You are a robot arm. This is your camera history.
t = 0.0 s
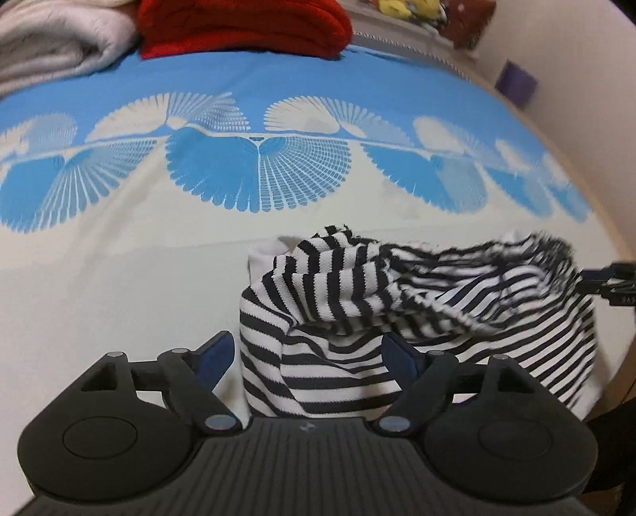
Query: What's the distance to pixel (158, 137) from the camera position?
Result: Approximately 34.3 centimeters
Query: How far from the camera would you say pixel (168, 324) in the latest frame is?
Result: Approximately 22.1 centimeters
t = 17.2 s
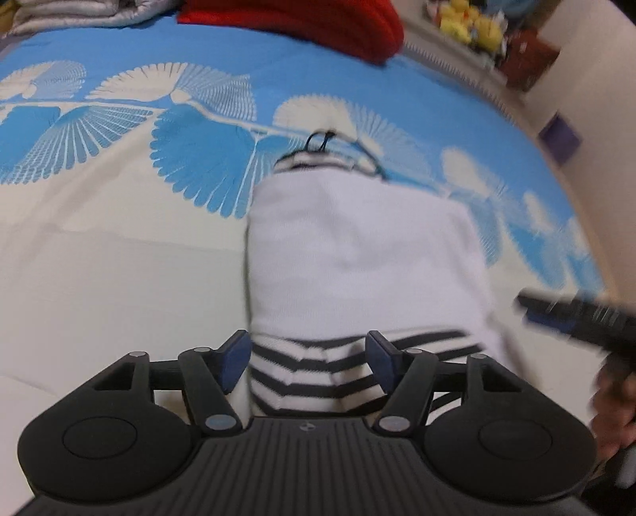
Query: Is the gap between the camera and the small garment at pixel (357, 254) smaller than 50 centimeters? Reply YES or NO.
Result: YES
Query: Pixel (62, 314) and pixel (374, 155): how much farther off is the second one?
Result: Approximately 24.0 centimeters
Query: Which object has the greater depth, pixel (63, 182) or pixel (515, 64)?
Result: Pixel (515, 64)
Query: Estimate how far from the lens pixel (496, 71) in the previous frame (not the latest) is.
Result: Approximately 107.5 centimeters
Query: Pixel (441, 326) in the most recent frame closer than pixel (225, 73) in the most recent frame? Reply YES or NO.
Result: YES
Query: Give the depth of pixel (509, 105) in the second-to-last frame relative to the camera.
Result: Approximately 109.2 centimeters
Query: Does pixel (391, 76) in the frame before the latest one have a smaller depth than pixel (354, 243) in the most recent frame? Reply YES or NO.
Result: NO
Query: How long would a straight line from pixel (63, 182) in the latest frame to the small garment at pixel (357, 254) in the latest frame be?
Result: Approximately 29.7 centimeters
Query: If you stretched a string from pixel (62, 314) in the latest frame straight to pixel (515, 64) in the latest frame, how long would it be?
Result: Approximately 176.2 centimeters
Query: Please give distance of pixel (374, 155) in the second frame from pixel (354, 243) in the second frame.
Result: Approximately 25.9 centimeters
